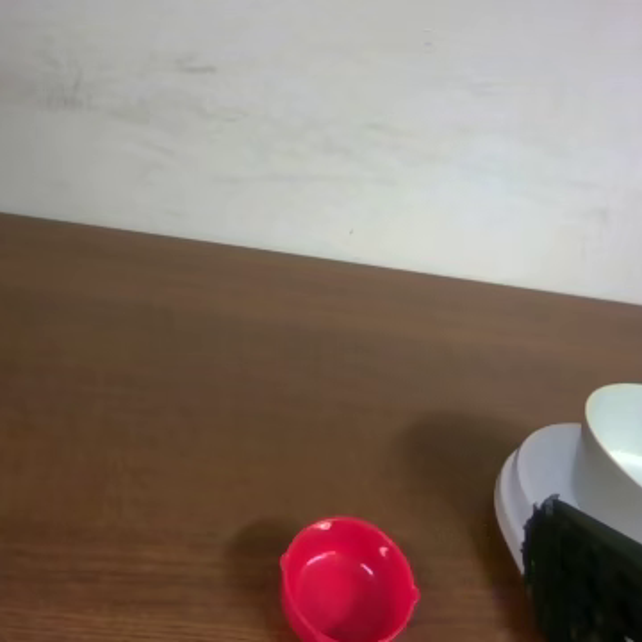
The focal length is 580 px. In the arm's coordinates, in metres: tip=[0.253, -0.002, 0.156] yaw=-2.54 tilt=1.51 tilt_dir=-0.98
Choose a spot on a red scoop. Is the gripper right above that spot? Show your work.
Red scoop: pixel (348, 589)
Going straight down, the gripper lands: below the image
Gap right in the image ~ 0.065 m
Gap up in the image ~ 0.111 m
Image right, in the arm's axes = (cos(yaw), sin(yaw)) = (cos(-2.54), sin(-2.54)) = (-0.824, -0.566)
Image up, in the arm's axes = (-sin(yaw), cos(yaw)) = (0.566, -0.824)
Move = gap right * image right + gap up * image up = 0.065 * (-0.824, -0.566) + 0.111 * (0.566, -0.824) = (0.009, -0.128) m
Goal = tip + move = (0.253, -0.002) + (0.009, -0.128) = (0.262, -0.130) m
Distance to move = sqrt(0.009**2 + (-0.128)**2) = 0.128 m
Lined up (within 0.02 m)? 0.128 >= 0.02, so no
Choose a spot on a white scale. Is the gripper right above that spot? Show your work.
White scale: pixel (535, 478)
Going straight down, the gripper lands: below the image
Gap right in the image ~ 0.173 m
Gap up in the image ~ 0.171 m
Image right, in the arm's axes = (cos(yaw), sin(yaw)) = (cos(-2.54), sin(-2.54)) = (-0.824, -0.566)
Image up, in the arm's axes = (-sin(yaw), cos(yaw)) = (0.566, -0.824)
Move = gap right * image right + gap up * image up = 0.173 * (-0.824, -0.566) + 0.171 * (0.566, -0.824) = (-0.046, -0.239) m
Goal = tip + move = (0.253, -0.002) + (-0.046, -0.239) = (0.207, -0.241) m
Distance to move = sqrt((-0.046)**2 + (-0.239)**2) = 0.243 m
Lined up (within 0.02 m)? 0.243 >= 0.02, so no
